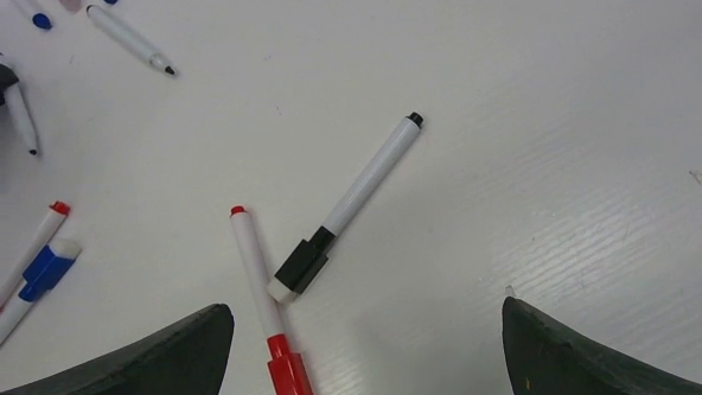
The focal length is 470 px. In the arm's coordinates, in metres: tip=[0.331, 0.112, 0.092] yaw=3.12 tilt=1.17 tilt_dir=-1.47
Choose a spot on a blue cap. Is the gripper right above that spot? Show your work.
Blue cap: pixel (45, 271)
Where the gripper would land: (412, 335)
Error right in the picture ≈ -0.203 m
Error up in the picture ≈ 0.042 m
Picture right, in the arm's axes = (cos(yaw), sin(yaw)) = (cos(3.12), sin(3.12)) = (-1.000, 0.022)
Picture up, in the arm's axes = (-sin(yaw), cos(yaw)) = (-0.022, -1.000)
Move = error right * picture right + error up * picture up = -0.203 * (-1.000, 0.022) + 0.042 * (-0.022, -1.000) = (0.202, -0.046) m
New position = tip + move = (0.331, 0.112) + (0.202, -0.046) = (0.533, 0.066) m
Distance to move = sqrt(0.202^2 + (-0.046)^2) = 0.207 m
Lined up (within 0.02 m)? 0.207 >= 0.02, so no
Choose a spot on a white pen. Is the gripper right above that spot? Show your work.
White pen: pixel (112, 25)
Where the gripper would land: (412, 335)
Error right in the picture ≈ -0.182 m
Error up in the picture ≈ 0.198 m
Picture right, in the arm's axes = (cos(yaw), sin(yaw)) = (cos(3.12), sin(3.12)) = (-1.000, 0.022)
Picture up, in the arm's axes = (-sin(yaw), cos(yaw)) = (-0.022, -1.000)
Move = error right * picture right + error up * picture up = -0.182 * (-1.000, 0.022) + 0.198 * (-0.022, -1.000) = (0.178, -0.202) m
New position = tip + move = (0.331, 0.112) + (0.178, -0.202) = (0.509, -0.090) m
Distance to move = sqrt(0.178^2 + (-0.202)^2) = 0.269 m
Lined up (within 0.02 m)? 0.269 >= 0.02, so no
